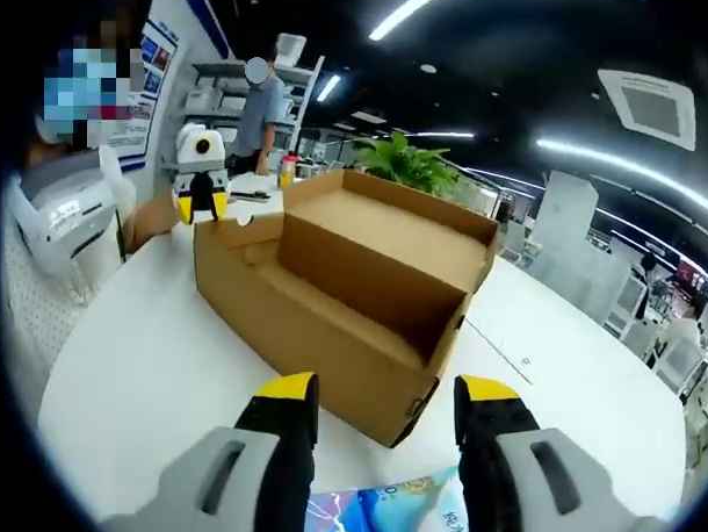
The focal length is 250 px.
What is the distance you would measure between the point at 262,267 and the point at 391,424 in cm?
30.0

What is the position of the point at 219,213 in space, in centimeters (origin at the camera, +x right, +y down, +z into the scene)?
(-16.0, -6.2, 25.3)

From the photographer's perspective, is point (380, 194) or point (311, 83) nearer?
point (380, 194)

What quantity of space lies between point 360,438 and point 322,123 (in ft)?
18.845

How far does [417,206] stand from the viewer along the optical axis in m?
0.387

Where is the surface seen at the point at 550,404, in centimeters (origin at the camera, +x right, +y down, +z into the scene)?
(24.8, 18.2, 19.9)

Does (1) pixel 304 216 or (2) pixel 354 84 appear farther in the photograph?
(2) pixel 354 84

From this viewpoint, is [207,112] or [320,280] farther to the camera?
[207,112]

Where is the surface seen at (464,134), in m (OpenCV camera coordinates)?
(2.197, -2.716, 4.089)

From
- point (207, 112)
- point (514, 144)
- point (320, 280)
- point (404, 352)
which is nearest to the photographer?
point (404, 352)

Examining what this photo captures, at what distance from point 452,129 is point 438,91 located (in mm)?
1441

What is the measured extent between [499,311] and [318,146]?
18.282 ft

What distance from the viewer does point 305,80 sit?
2.025 m

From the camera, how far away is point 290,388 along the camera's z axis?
0.093 meters

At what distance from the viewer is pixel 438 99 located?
322.6 centimetres

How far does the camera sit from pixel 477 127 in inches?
142.11

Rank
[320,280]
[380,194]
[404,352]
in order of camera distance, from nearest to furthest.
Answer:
[404,352] → [320,280] → [380,194]

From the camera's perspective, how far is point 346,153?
5134mm

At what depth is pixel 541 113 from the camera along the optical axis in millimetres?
2091

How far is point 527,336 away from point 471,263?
0.228m

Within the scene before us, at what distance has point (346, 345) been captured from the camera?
14.6cm

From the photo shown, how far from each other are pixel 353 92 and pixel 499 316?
4950 mm

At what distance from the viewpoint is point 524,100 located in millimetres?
2065
